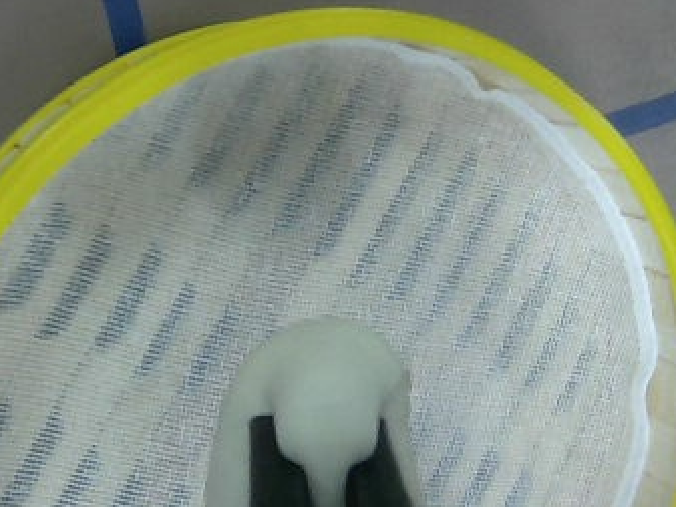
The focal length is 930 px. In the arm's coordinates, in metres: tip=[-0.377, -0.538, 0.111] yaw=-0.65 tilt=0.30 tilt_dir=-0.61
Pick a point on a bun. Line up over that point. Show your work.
Bun: pixel (330, 385)
Where the gripper would land: (202, 341)
Offset right in the picture ≈ 0.002 m
Offset up in the picture ≈ 0.017 m (measured in the arm's xy plane; from this camera angle, the point appears below the landing spot)
Picture right, in the arm's axes = (cos(yaw), sin(yaw)) = (cos(-0.65), sin(-0.65)) = (0.796, -0.605)
Picture up, in the arm's axes = (-sin(yaw), cos(yaw)) = (0.605, 0.796)
Move = offset right × picture right + offset up × picture up = 0.002 × (0.796, -0.605) + 0.017 × (0.605, 0.796) = (0.012, 0.012) m
Target = tip + move = (-0.377, -0.538) + (0.012, 0.012) = (-0.365, -0.526) m
Distance to move = √(0.012² + 0.012²) = 0.017 m
Lined up before the move (within 0.02 m)? 0.017 < 0.02, so yes
